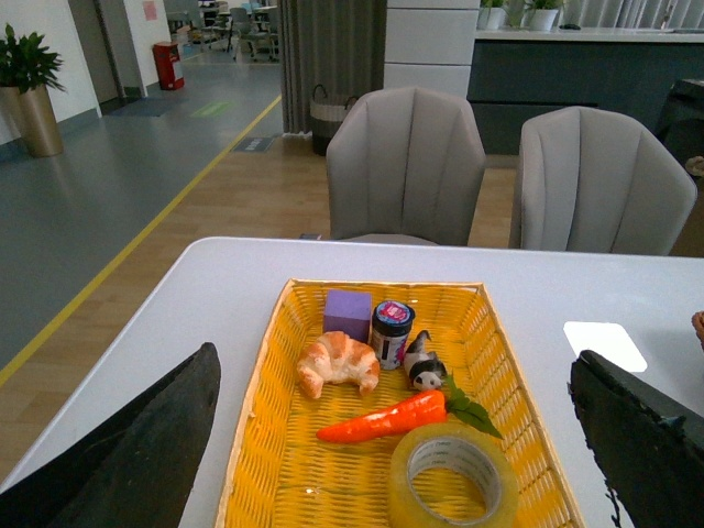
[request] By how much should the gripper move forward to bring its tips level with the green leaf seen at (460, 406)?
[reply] 0.251 m
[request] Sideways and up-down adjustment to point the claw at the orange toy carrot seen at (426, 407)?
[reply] 0.069 m to the right, 0.283 m down
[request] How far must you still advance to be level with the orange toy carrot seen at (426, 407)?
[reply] 0.246 m
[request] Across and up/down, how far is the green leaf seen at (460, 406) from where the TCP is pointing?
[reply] 0.107 m to the right, 0.287 m down
